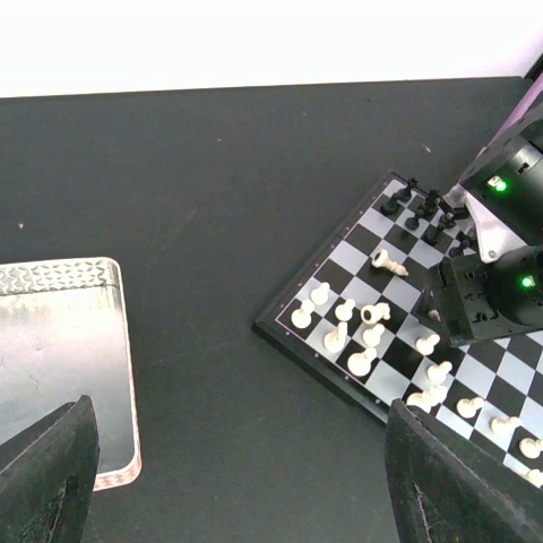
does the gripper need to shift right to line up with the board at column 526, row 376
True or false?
true
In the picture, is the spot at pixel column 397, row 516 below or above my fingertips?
below
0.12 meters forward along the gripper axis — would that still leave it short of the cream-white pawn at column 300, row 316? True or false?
true
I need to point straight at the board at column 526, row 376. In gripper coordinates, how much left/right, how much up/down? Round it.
0.26 meters to the right; 0.19 meters down
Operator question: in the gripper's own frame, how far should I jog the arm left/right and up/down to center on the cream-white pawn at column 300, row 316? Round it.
0.05 meters to the right; 0.14 meters down
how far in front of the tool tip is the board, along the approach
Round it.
around 0.26 meters
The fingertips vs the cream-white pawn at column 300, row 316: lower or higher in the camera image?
lower
